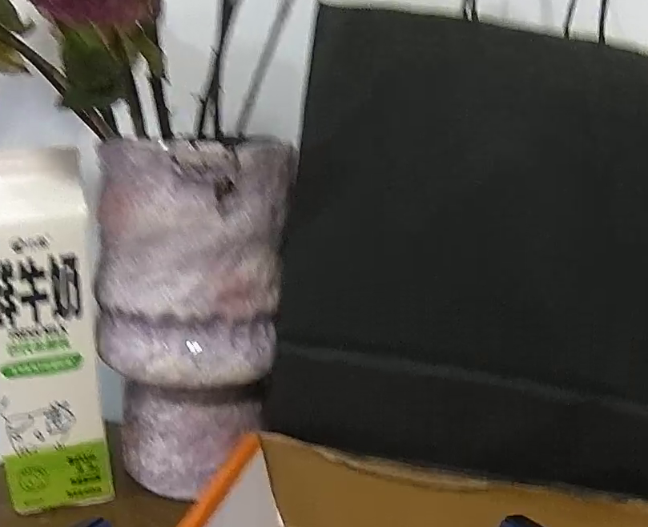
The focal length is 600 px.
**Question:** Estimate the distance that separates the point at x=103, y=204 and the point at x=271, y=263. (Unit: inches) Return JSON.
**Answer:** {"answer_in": 4.3}

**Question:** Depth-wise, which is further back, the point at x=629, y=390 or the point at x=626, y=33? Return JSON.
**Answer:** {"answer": "point at x=626, y=33"}

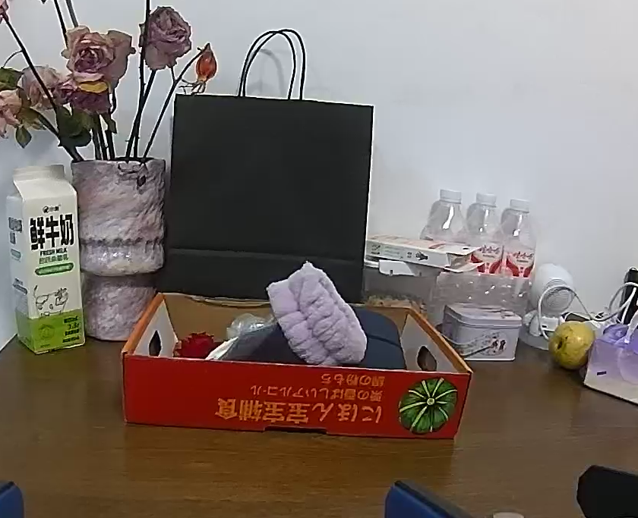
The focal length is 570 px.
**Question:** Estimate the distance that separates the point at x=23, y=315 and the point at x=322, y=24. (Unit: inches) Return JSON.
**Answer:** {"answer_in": 23.0}

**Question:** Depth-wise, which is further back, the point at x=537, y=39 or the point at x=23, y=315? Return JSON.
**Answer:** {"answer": "point at x=537, y=39"}

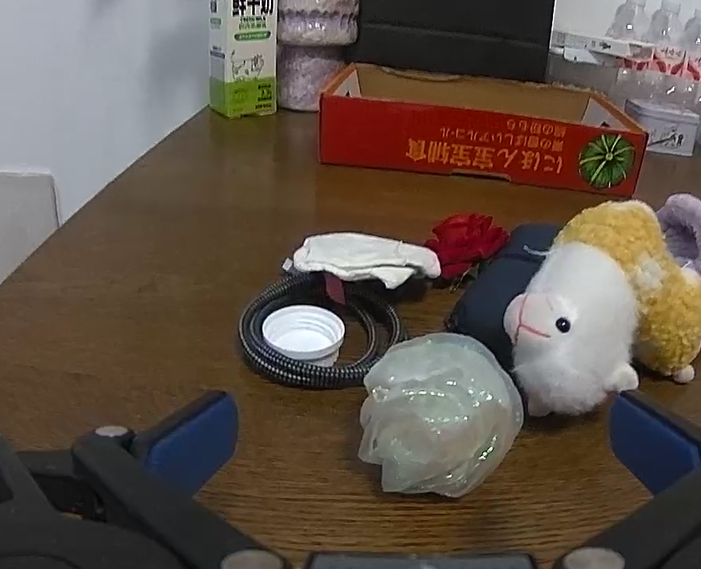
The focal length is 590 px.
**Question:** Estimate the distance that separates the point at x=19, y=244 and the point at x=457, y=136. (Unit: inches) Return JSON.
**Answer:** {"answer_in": 36.5}

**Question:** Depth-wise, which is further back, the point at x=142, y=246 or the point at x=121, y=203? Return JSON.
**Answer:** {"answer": "point at x=121, y=203"}

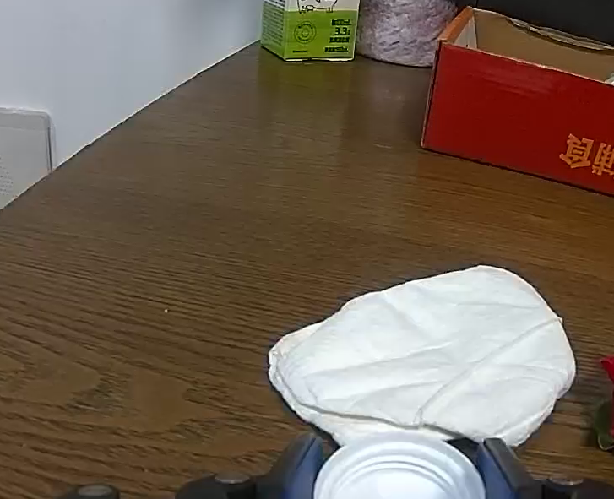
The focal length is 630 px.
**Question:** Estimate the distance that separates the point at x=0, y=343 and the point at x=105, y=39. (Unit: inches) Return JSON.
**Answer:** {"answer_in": 26.9}

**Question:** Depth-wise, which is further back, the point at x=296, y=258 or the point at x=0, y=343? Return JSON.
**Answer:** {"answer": "point at x=296, y=258"}

